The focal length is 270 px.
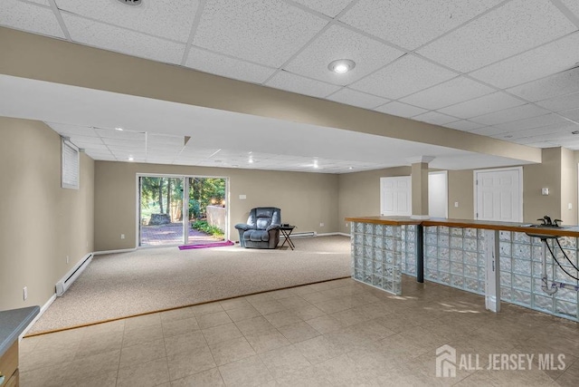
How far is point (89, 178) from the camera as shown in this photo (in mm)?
6031

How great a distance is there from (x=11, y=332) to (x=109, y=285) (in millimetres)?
3693

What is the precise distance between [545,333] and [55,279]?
575cm

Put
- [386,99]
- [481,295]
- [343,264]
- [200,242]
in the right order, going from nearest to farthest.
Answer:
[386,99]
[481,295]
[343,264]
[200,242]

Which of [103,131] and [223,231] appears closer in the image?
[103,131]

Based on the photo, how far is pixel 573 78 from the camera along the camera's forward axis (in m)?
2.30

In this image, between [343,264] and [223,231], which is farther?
[223,231]

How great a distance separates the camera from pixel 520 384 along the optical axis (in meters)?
1.91

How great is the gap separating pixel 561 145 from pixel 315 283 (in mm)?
5126

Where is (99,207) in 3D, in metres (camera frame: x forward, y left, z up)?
(6.63, 4.61, -0.33)

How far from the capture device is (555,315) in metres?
2.95

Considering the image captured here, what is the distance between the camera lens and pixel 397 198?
7.98m

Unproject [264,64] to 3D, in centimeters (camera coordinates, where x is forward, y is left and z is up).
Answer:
(211, 19, 99)

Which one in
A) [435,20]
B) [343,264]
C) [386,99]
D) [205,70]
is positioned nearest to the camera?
[435,20]

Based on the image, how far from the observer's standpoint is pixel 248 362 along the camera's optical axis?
2.20m

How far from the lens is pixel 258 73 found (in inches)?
88.7

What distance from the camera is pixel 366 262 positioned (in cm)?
426

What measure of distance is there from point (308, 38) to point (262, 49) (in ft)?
1.08

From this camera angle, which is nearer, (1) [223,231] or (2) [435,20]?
(2) [435,20]

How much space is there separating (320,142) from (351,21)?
1.97 metres

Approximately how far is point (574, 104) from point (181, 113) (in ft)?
13.2

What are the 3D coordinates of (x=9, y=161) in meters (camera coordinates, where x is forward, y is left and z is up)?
(2.58, 2.63, 0.30)

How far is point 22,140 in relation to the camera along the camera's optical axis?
2.83 meters
